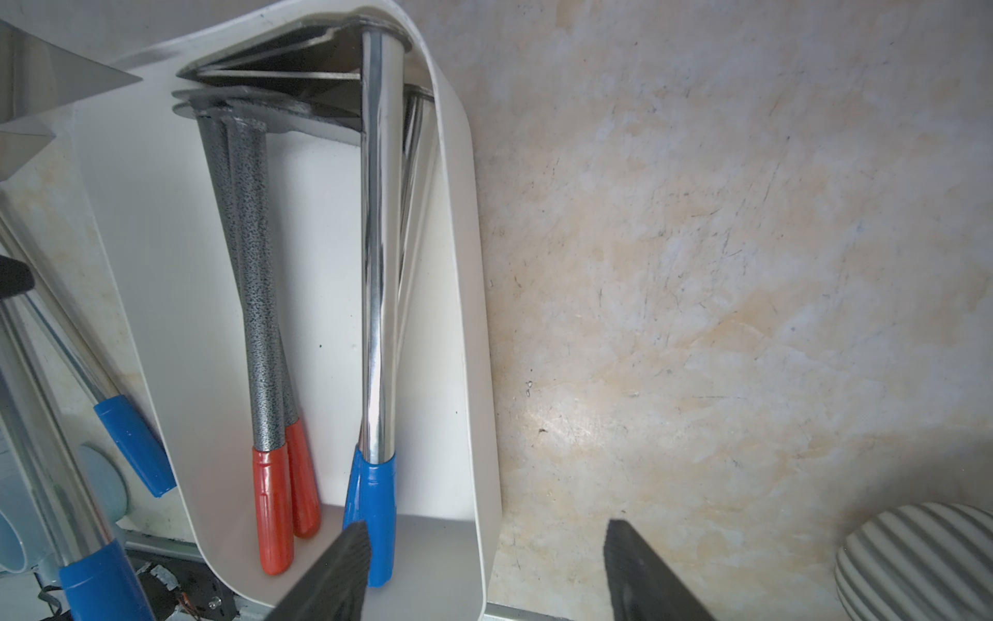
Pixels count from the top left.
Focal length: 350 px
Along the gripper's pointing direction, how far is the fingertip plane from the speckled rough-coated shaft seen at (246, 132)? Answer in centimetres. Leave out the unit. 19.1
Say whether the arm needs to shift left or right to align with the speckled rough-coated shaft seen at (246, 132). left
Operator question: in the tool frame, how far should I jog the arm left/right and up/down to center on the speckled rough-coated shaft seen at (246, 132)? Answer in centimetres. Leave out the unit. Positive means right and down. -16.1, -9.1
